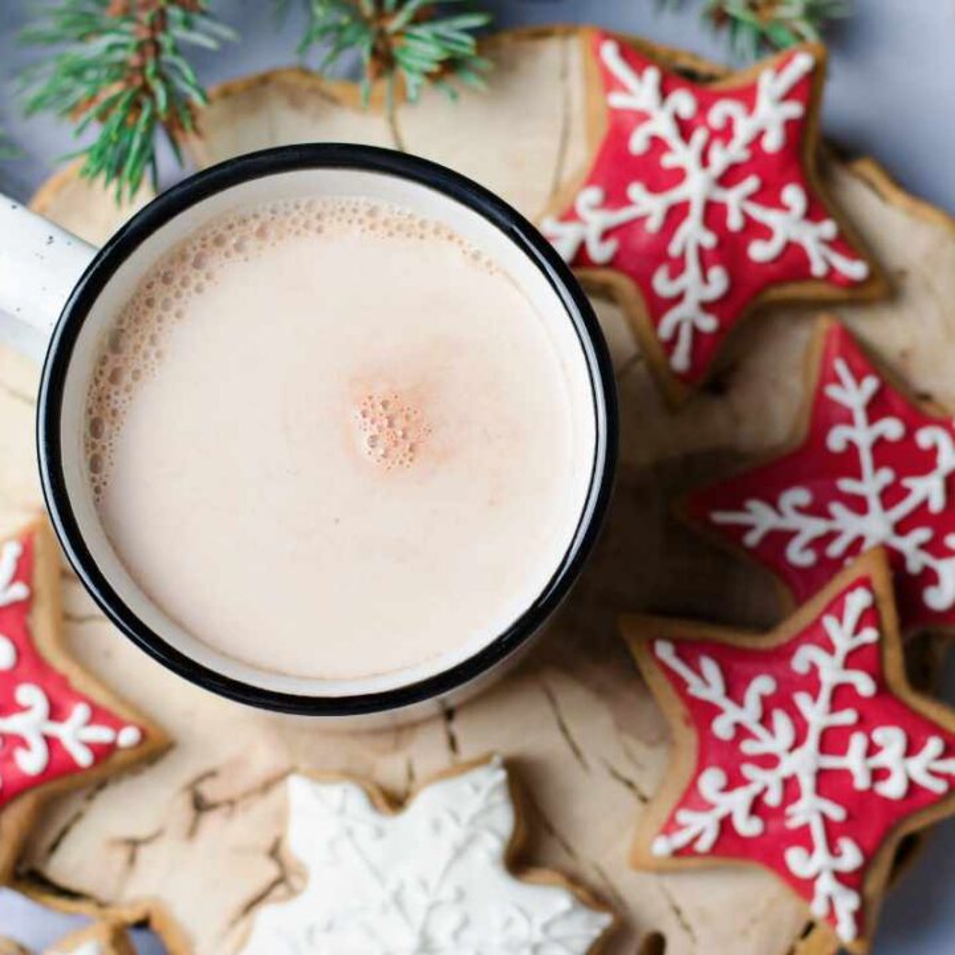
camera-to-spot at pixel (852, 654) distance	14.8 inches
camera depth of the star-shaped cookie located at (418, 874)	14.7 inches
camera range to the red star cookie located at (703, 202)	15.2 inches
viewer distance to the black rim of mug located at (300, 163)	13.3 inches
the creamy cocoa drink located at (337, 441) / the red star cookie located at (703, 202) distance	3.3 inches
